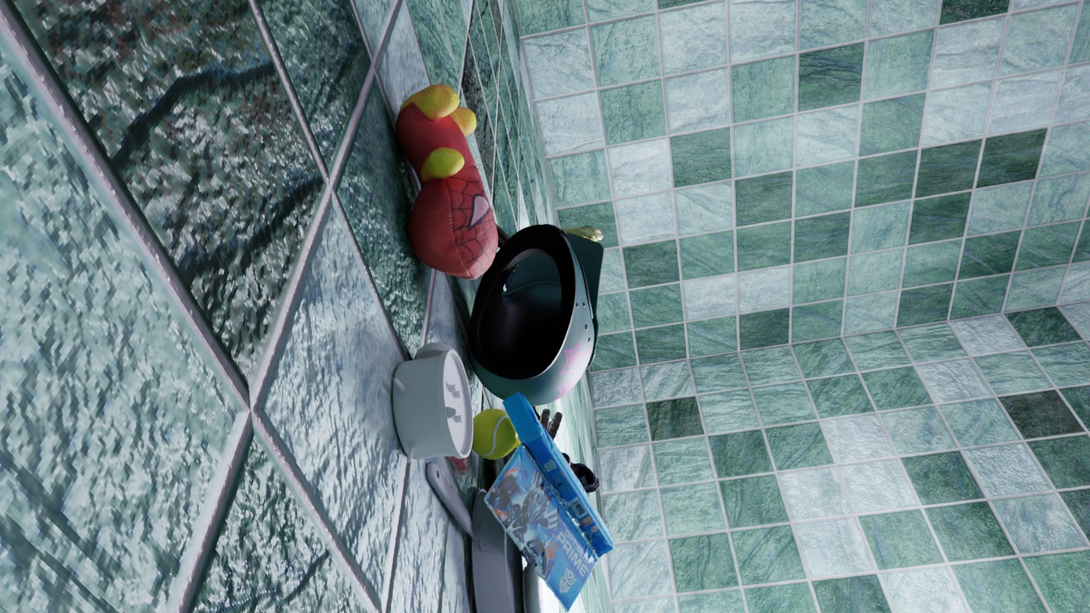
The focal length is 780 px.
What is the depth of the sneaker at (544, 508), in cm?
116.7
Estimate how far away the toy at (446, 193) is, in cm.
89.1
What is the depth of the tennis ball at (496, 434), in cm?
101.3
